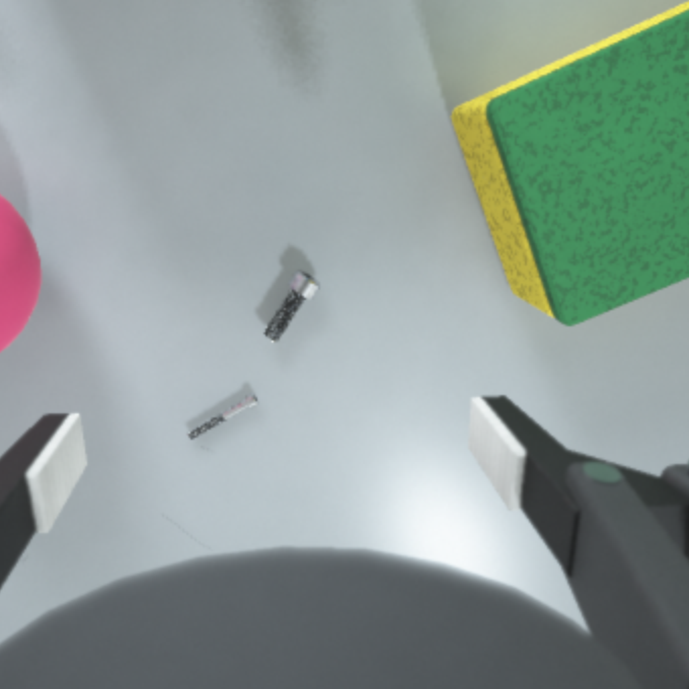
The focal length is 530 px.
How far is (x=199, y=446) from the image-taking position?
18.5 centimetres

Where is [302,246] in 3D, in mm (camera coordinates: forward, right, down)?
(165, -14, -32)

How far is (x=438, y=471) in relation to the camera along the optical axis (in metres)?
0.201

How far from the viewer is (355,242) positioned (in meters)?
0.166

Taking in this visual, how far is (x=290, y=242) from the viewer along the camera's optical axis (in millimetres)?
164

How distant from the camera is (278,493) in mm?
196

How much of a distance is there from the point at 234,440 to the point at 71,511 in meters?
0.065

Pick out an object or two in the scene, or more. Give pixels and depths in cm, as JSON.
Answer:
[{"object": "sponge", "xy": [675, 138], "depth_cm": 13.5}, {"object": "bolt", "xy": [292, 302], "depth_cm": 16.4}]

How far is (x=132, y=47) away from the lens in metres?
0.137

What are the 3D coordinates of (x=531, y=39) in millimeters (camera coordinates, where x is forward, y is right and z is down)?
(152, 54, -90)

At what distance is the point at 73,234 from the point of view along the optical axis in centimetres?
15.3

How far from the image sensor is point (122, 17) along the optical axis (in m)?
0.134
